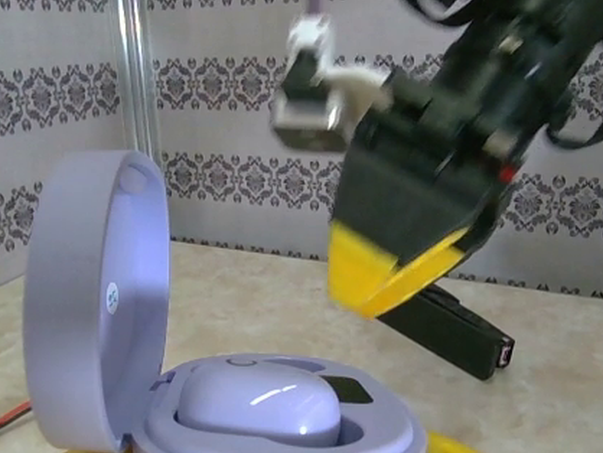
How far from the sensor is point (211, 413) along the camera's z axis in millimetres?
75

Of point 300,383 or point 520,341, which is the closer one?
point 300,383

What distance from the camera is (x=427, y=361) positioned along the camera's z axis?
0.48 metres

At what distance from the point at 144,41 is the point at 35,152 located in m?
0.23

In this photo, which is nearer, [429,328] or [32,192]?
[429,328]

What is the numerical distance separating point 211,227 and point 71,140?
23.7 cm

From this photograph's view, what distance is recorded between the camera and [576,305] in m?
0.58

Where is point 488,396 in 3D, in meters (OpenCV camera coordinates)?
(0.143, 0.130, 0.435)

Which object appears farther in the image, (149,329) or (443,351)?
(443,351)

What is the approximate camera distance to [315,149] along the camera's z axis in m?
0.33

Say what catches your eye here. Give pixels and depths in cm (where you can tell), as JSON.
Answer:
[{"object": "black block", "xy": [455, 331], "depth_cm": 48.0}, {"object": "red wire", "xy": [9, 416]}]

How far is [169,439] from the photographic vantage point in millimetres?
70

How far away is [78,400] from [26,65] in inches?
27.31

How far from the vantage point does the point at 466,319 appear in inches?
19.16

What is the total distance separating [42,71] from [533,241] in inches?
24.59

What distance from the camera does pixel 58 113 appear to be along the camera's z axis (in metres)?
0.71

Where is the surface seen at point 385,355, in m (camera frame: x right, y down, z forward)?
(0.073, 0.113, 0.495)

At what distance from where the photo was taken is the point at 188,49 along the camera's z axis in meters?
0.79
